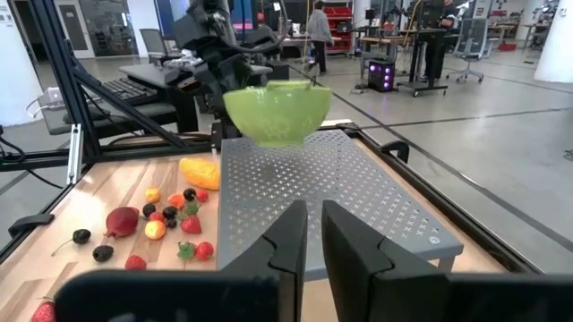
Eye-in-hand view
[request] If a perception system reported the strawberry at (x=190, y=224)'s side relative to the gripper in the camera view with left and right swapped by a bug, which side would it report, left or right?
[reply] right
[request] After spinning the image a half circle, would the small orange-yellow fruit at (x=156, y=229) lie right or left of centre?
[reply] right
